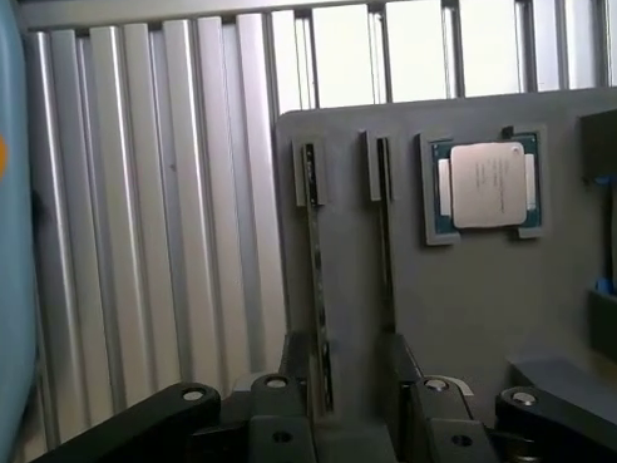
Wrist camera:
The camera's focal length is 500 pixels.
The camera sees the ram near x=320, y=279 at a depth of 10.4 inches.
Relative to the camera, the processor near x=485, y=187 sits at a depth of 9.8 inches.
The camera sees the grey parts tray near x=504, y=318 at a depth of 10.6 inches.
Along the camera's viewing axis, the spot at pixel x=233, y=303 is 10.9 inches out.
